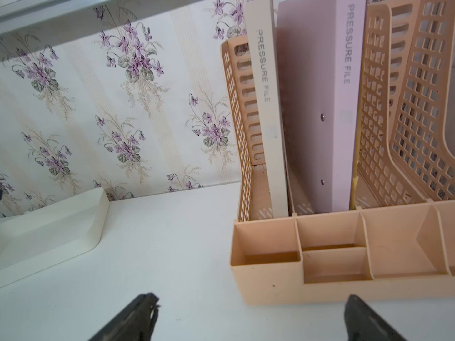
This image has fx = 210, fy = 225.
The gap from the gripper tips to the peach lattice file rack located at 442,239 is around 27 cm.
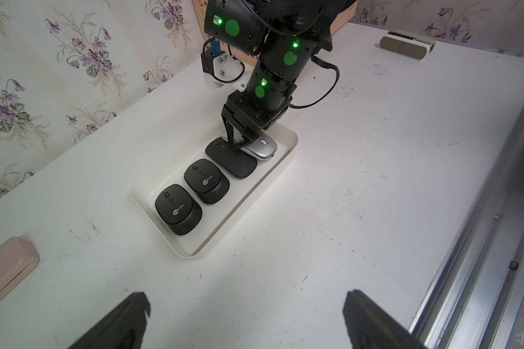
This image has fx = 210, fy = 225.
The gap from the gripper tips to the mouse located at 179,209 is around 27 cm.
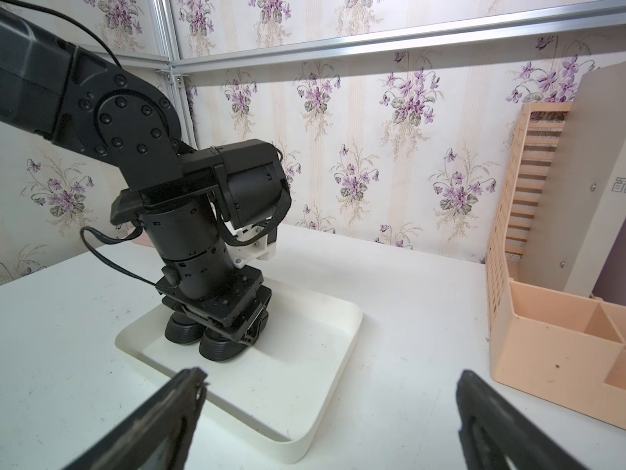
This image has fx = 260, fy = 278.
The gap from the gripper tips to the tray located at 270,394 is around 24 cm.
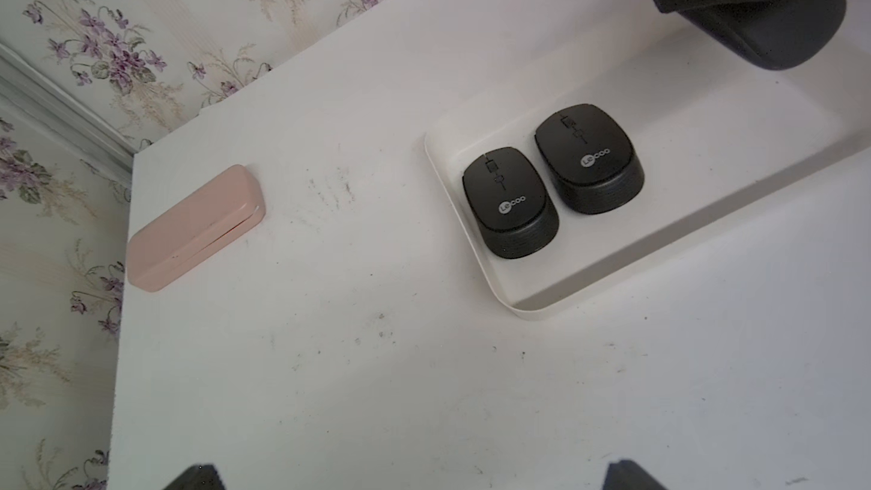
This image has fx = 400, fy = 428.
The gap from the gripper tips to the black mouse located at 510,201 is around 24 cm.
